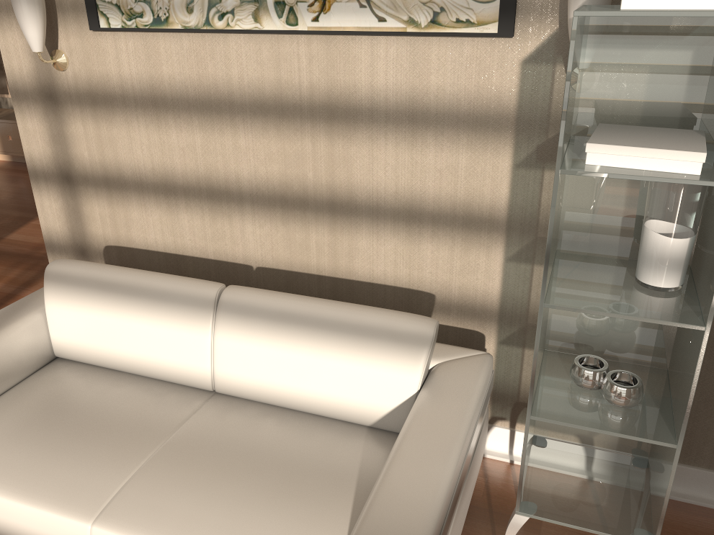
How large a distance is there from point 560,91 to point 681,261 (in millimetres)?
658

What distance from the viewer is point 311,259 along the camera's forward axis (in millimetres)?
2422

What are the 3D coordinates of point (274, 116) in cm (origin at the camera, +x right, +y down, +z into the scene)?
(-29, -53, 224)

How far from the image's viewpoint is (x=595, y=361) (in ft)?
5.75

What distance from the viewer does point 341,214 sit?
2302 mm

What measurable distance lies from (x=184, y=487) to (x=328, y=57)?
1.39 metres

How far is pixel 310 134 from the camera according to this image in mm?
2223

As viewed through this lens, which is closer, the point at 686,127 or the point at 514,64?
the point at 686,127

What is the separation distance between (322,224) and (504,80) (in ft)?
2.68

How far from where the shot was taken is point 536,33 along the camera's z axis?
1848 mm

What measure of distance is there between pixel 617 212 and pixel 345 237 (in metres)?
0.98

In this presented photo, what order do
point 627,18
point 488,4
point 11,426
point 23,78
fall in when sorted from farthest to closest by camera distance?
point 23,78
point 11,426
point 488,4
point 627,18

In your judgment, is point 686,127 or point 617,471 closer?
point 686,127

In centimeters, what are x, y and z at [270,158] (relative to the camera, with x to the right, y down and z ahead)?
(-31, -40, 231)

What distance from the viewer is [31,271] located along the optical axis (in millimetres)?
4085

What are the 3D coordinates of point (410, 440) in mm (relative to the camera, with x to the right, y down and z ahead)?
(137, 445, 1640)

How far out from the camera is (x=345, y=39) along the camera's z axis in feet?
6.73

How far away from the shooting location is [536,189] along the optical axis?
2.02m

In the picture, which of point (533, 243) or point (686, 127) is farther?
point (533, 243)

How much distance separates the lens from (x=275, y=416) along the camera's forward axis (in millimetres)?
2033

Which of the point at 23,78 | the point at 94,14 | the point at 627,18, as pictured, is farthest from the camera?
the point at 23,78

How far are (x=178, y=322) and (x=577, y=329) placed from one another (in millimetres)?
1272

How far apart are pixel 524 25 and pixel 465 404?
1.10 meters
